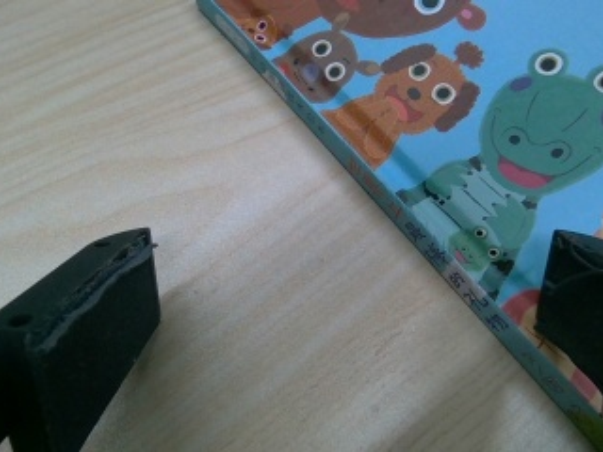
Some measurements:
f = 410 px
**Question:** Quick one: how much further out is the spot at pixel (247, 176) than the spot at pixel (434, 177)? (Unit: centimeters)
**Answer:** Roughly 2.0 cm.

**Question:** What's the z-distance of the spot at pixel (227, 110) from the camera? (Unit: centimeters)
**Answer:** Roughly 13.3 cm.

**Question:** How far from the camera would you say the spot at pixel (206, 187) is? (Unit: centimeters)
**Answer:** Roughly 11.9 cm.

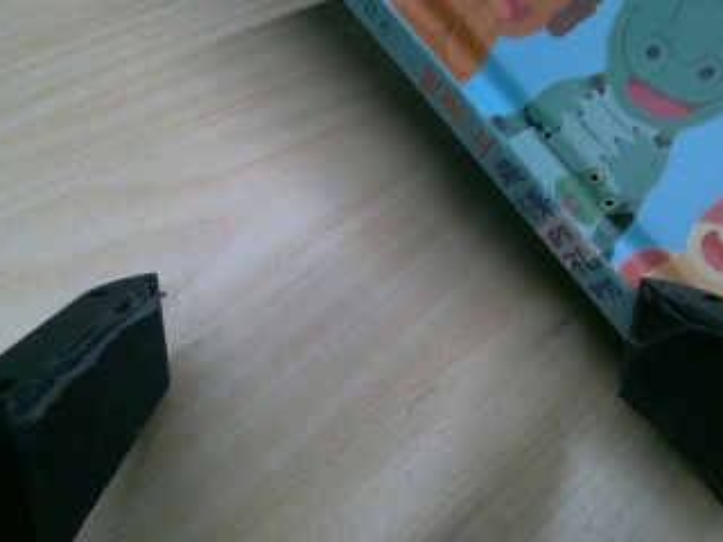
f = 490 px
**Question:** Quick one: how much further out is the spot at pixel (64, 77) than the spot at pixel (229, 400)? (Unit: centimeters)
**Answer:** Roughly 3.4 cm.

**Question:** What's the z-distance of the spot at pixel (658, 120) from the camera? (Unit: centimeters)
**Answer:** Roughly 10.0 cm.

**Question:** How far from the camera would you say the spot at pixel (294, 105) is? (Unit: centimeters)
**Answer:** Roughly 14.3 cm.

